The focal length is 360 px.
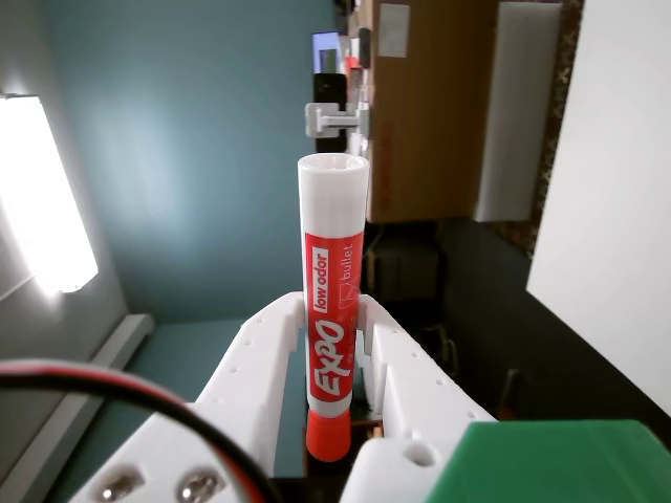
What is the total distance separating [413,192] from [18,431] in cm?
249.8

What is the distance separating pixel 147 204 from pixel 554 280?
3.477m

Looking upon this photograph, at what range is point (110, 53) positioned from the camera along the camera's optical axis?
2902 millimetres

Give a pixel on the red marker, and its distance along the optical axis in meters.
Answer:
(331, 347), 0.139 meters

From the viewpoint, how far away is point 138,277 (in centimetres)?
356.1

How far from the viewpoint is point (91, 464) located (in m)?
2.151

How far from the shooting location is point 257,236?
3.512 m

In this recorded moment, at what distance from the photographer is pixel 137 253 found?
3.474 m

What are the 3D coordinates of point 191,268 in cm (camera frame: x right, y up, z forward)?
(-139.6, -12.4, 356.8)

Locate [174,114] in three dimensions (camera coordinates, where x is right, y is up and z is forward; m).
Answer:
(-1.347, 1.198, 3.087)

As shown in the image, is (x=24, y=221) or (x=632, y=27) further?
(x=24, y=221)

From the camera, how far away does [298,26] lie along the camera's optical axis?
293.3 cm

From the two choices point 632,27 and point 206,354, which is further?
point 206,354

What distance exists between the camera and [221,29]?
2903 millimetres

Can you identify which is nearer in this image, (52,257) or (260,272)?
(52,257)

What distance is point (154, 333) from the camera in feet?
11.713

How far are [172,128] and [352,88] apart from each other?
2.807m

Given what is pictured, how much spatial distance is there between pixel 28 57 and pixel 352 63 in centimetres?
311.5
